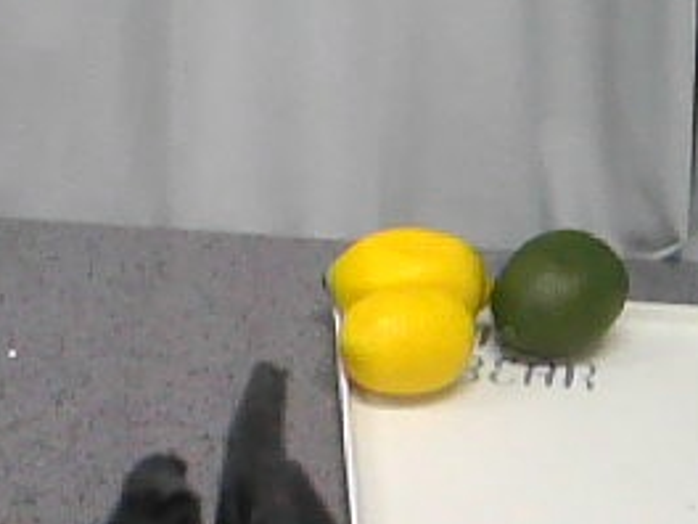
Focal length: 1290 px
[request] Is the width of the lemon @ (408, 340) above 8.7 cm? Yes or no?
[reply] no
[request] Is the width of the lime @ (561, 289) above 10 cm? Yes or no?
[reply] no
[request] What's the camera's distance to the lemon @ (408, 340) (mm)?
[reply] 647 mm
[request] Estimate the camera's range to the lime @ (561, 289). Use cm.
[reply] 68.9 cm
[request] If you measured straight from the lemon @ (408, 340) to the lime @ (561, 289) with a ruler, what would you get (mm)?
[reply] 100 mm
